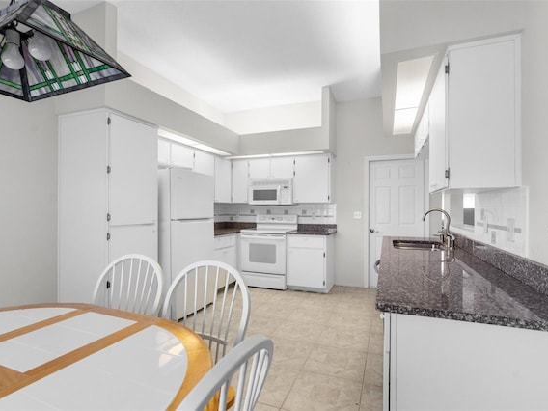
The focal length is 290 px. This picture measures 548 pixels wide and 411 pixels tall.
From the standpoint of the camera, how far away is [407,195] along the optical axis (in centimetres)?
428

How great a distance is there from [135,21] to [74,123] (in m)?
1.05

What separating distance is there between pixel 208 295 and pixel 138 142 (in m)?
2.00

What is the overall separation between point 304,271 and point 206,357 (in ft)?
11.0

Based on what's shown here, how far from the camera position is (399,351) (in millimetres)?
1096

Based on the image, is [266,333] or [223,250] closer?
[266,333]

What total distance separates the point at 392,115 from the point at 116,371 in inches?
123

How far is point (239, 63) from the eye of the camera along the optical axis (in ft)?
11.0

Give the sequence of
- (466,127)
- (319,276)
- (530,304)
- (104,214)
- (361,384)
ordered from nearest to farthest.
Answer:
(530,304) → (466,127) → (361,384) → (104,214) → (319,276)

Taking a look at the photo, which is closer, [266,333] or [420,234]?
[266,333]

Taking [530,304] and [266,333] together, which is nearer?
[530,304]

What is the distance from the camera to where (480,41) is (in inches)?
61.8

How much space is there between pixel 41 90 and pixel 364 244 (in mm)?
4111

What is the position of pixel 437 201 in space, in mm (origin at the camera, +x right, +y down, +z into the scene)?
(2241, -59, 3992)

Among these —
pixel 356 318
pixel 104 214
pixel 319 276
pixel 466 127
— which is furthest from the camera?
pixel 319 276

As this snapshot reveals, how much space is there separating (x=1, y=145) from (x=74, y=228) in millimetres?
808

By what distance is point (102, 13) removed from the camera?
2.37 meters

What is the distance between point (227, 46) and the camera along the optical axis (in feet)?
9.91

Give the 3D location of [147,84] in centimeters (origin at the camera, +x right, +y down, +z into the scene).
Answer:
(-151, -144, 348)

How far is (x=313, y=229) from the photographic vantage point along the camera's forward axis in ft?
15.4

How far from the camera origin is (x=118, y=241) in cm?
255

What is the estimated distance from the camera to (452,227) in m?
3.04

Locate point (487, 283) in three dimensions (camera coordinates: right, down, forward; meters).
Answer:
(1.03, 0.37, 1.40)
